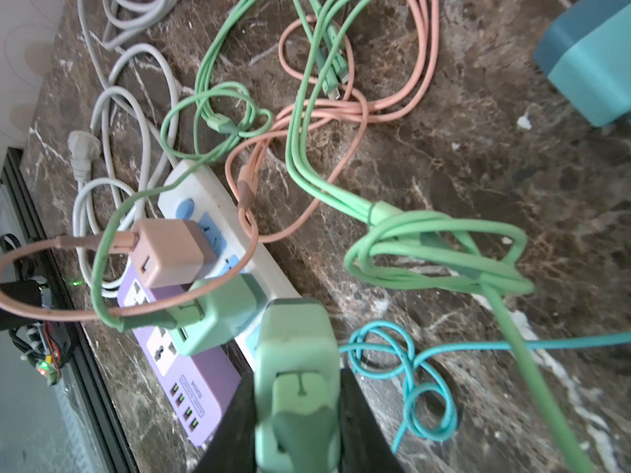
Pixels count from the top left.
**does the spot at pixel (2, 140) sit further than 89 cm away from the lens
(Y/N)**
N.

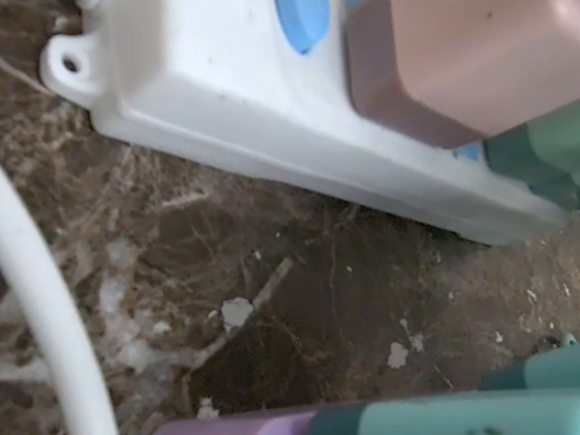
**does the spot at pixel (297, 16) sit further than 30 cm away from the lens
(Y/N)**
N.

